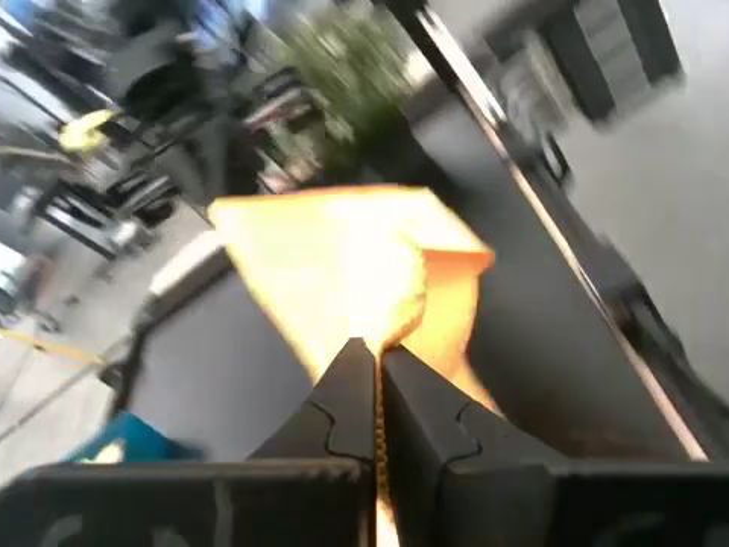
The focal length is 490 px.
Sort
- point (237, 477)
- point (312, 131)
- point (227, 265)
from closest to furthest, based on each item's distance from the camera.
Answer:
point (237, 477) < point (312, 131) < point (227, 265)

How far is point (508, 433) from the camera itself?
6.6 cm

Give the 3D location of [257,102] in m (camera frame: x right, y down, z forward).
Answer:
(-0.080, -0.127, 0.362)

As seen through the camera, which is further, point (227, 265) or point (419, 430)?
point (227, 265)

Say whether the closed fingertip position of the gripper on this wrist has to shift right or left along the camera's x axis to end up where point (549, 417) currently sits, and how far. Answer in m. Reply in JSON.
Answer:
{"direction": "right", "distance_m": 0.119}

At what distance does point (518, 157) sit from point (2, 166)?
4.916 meters

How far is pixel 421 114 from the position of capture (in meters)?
0.661

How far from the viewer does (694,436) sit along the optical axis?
27.6 centimetres

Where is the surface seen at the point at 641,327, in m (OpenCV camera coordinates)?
(0.173, 0.034, 0.320)

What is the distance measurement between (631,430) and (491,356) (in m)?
0.111

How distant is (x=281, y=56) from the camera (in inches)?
20.09

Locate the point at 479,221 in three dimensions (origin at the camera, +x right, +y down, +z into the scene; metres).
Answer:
(0.108, -0.050, 0.480)

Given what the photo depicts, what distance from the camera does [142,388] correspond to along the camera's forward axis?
785 millimetres

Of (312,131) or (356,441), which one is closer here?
(356,441)

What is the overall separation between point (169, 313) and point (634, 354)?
2.500ft

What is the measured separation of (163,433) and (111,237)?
4574 mm

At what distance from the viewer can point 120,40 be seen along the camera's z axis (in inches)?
13.68

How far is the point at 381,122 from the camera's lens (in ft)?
1.867

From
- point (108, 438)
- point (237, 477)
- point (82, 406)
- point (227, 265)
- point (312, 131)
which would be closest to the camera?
point (237, 477)

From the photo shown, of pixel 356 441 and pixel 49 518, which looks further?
pixel 356 441

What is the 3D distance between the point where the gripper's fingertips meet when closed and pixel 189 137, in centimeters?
29.1

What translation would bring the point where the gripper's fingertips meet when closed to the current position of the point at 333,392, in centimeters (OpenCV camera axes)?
(-0.7, -0.2, -3.2)

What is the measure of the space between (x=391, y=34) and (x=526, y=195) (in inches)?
8.98

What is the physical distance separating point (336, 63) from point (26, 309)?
5.381m

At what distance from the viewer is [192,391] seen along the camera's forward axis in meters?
0.668

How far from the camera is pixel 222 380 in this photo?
631 mm

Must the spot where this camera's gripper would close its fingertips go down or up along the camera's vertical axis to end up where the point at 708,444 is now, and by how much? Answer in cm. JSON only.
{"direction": "down", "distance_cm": 7.0}
